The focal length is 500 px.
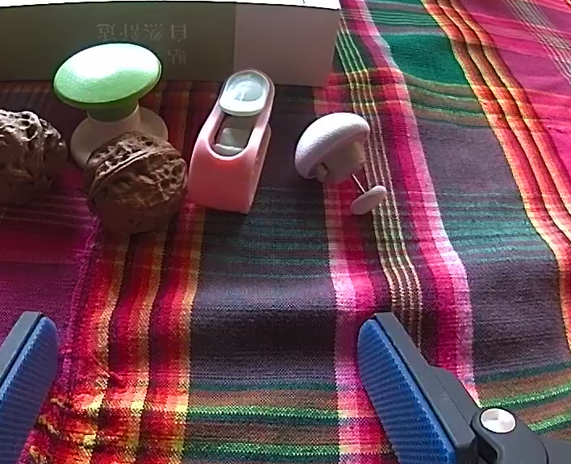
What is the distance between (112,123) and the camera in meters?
0.144

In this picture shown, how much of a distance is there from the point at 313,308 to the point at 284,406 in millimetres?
26

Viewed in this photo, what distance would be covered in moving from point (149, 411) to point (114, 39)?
5.08 inches

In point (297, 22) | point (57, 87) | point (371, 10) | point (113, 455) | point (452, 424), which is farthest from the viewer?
point (371, 10)

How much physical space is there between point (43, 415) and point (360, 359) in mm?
77

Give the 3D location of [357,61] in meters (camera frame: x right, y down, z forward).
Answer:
(0.032, -0.072, 0.202)

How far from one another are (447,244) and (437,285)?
20 mm

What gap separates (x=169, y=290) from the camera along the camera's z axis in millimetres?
128

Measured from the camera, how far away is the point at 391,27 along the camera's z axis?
0.756 feet

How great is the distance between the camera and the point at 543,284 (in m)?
0.140

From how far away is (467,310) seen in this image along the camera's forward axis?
0.432 ft

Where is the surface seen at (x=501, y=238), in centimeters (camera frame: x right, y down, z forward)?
(7.1, 0.3, 15.2)

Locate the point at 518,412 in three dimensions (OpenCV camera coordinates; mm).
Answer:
(65, 49, 119)

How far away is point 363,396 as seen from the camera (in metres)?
0.119

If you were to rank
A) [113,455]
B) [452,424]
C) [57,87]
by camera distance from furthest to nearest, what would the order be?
[57,87] → [113,455] → [452,424]

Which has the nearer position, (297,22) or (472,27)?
(297,22)

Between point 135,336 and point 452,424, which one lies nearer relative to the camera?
point 452,424

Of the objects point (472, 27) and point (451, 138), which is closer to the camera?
point (451, 138)

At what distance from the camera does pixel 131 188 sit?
124mm

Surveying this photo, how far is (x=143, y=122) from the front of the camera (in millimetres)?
159

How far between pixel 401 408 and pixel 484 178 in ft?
0.351

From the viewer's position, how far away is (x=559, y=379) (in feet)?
0.410

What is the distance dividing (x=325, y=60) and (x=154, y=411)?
13.6 cm
